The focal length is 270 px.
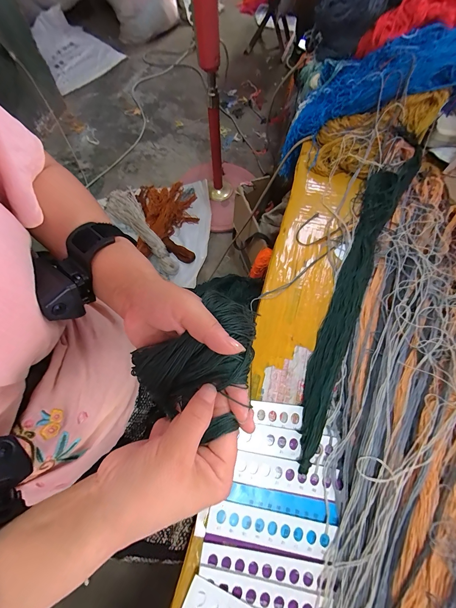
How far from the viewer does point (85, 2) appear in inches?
63.75

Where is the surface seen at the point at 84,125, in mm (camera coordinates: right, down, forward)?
(-710, -886, 1337)

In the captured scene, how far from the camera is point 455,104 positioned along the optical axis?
17.54 inches

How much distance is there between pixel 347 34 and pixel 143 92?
133.3 cm

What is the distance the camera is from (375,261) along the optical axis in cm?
39.3

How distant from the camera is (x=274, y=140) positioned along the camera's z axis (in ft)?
4.44

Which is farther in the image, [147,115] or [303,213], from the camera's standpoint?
[147,115]

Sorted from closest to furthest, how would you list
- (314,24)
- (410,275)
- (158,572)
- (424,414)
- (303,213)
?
(424,414) < (410,275) < (303,213) < (314,24) < (158,572)

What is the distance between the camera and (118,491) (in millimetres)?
155

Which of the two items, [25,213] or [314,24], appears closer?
[25,213]

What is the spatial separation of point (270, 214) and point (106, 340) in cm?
56.3

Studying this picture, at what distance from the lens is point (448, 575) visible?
0.24 m

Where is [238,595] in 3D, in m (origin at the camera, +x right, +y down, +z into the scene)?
(0.010, 0.275, 0.254)

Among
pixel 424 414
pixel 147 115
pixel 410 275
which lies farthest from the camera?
pixel 147 115

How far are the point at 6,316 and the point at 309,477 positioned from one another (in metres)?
0.32

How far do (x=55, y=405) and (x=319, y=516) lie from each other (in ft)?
0.96

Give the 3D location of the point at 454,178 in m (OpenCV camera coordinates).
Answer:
(0.392, -0.217, 0.467)

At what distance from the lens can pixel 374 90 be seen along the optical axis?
0.45 m

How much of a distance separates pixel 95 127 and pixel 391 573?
1.76 meters

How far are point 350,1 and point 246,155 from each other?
880 mm

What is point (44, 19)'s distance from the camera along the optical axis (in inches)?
58.35

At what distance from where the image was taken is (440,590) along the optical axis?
240mm

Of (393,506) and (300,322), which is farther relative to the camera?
(300,322)
